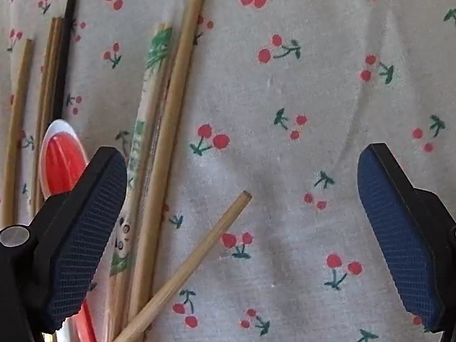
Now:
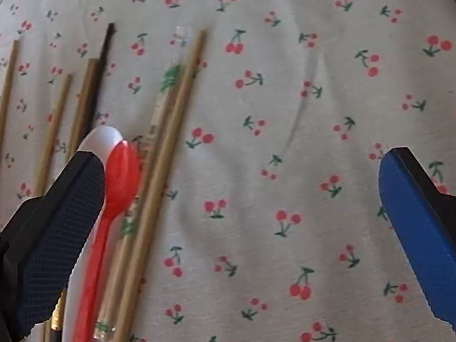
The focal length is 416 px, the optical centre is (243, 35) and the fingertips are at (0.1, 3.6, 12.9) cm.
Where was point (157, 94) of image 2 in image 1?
[143, 71]
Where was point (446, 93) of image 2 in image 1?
out of view
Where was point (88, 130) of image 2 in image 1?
[51, 121]
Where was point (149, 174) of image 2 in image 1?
[141, 192]
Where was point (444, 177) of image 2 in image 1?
out of view
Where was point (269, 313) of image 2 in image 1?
out of view
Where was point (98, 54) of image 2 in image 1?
[63, 10]
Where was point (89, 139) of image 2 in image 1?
[46, 135]
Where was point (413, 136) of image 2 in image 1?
out of view
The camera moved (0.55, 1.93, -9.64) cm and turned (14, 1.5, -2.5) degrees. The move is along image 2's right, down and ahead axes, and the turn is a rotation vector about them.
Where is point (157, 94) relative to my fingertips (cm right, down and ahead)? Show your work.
In image 1: (143, 71)
Lens distortion: small
With the camera's turn undone = (143, 71) rotated by (-14, -1.5, 2.5) degrees = (122, 173)
Parallax in y = 173 − 94 = 79 px
Pixels from centre = 173 − 35 = 138 px
Depth = (focal length × move down − pixels from centre × move ahead) ÷ parallax = (416 × 1.93 − 138 × (-9.64)) ÷ 79 = (802.88 − (-1330.32)) ÷ 79 = 2133.2 ÷ 79 = 27.0 cm
Right of the camera = (x − centre x) × depth ÷ focal length = (157 − 243) × 27.0 ÷ 416 = -5.6 cm
Down from the camera = (y − centre y) × depth ÷ focal length = (94 − 35) × 27.0 ÷ 416 = 3.8 cm
Offset = (right, down, depth) − fingertips = (-5.6, 3.8, 27.0) − (0.1, 3.6, 12.9) = (-5.7, 0.2, 14.1) cm
Is that point where the fingertips would close? no
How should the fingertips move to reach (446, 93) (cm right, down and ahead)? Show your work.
In image 1: out of view, so can't triangulate
Depth ≈ 20.8 cm
Right of the camera ≈ 11.2 cm
Down from the camera ≈ 3.2 cm
Offset = (right, down, depth) − fingertips = (11.2, 3.2, 20.8) − (0.1, 3.6, 12.9) = (11.1, -0.4, 7.9) cm
Is that point where the fingertips would close? no
